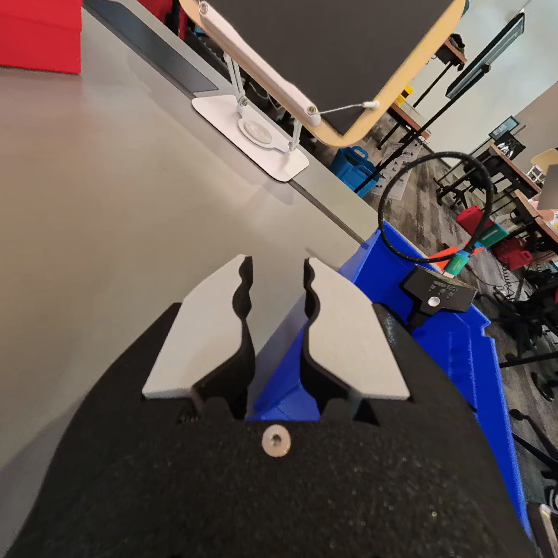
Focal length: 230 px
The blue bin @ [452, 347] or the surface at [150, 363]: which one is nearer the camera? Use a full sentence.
Depth-wise, of the blue bin @ [452, 347] and the surface at [150, 363], the nearer is the surface at [150, 363].
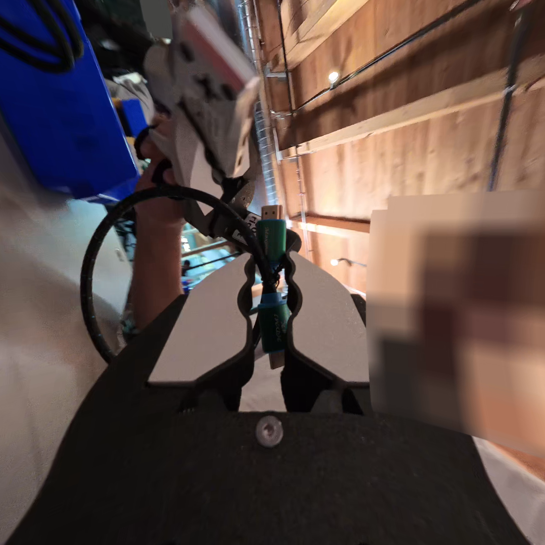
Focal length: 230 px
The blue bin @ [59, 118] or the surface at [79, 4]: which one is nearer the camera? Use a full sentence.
Depth-wise, of the blue bin @ [59, 118] and the surface at [79, 4], the nearer is the surface at [79, 4].
